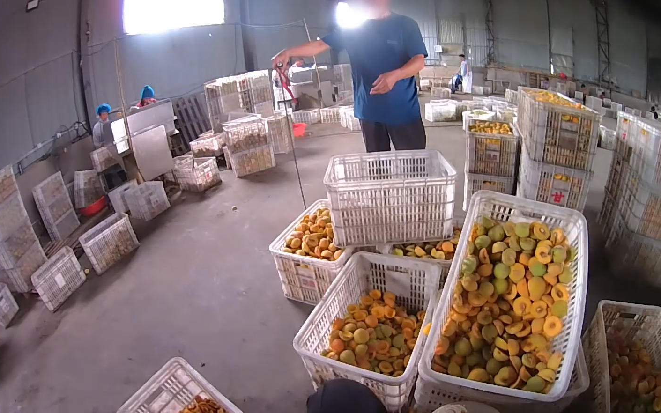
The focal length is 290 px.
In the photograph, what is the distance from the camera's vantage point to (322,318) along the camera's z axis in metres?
0.922

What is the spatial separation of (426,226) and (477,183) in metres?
0.862

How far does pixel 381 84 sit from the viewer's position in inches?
47.01

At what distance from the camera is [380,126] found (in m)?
1.513

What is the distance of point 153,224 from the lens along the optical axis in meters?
2.486

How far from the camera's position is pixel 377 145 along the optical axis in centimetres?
157.8

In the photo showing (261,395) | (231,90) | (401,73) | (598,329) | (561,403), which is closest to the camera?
(561,403)

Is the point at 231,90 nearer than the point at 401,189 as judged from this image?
No

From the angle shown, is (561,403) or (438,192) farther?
(438,192)

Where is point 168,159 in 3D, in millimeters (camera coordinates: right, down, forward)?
(-2043, -593, 3153)

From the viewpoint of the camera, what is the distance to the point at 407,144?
1503 millimetres

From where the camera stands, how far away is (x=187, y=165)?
3.279 m

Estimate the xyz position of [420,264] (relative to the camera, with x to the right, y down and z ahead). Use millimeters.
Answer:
(336, 219, 1027)

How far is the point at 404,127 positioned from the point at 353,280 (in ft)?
2.822

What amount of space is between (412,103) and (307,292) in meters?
1.101

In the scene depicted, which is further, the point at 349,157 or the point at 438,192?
the point at 349,157

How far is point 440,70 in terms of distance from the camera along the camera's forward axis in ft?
31.273

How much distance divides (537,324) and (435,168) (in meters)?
0.858

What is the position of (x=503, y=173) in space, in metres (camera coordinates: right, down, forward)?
(1.087, -0.228, 1.585)

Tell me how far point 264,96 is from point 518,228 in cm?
458.2

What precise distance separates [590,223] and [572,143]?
1.040 metres

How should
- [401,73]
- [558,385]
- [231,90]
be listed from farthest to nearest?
[231,90], [401,73], [558,385]

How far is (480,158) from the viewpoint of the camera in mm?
1609
